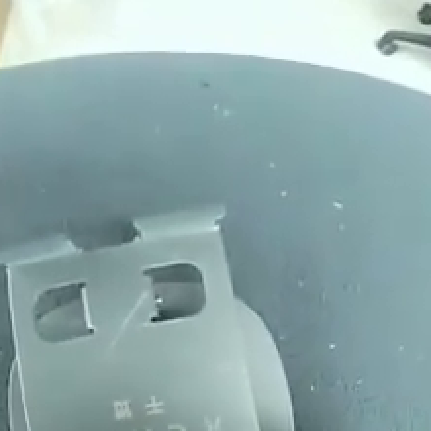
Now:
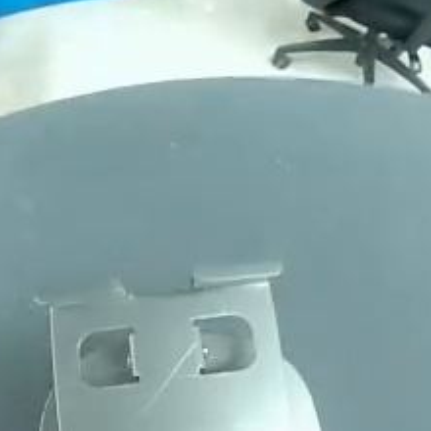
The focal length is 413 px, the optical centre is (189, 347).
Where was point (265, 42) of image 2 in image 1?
[373, 22]
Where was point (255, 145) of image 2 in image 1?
out of view
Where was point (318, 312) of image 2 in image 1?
out of view
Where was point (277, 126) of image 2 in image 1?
out of view
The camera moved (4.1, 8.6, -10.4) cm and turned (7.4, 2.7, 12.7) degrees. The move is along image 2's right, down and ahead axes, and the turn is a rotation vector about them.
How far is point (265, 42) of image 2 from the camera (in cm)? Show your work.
Same point in image 1: (373, 22)
Lens distortion: too large to triangulate
Depth ≈ 125.6 cm
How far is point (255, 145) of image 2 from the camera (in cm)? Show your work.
Same point in image 1: out of view, so can't triangulate
Depth ≈ 24.4 cm
